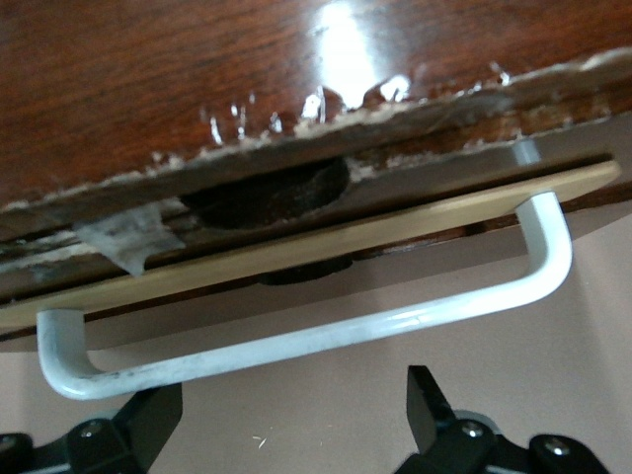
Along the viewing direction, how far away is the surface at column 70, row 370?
120mm
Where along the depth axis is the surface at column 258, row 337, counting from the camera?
269mm
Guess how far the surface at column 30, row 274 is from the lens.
100mm
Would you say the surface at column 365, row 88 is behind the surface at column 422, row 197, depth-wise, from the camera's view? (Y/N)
N
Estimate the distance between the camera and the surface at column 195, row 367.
115mm
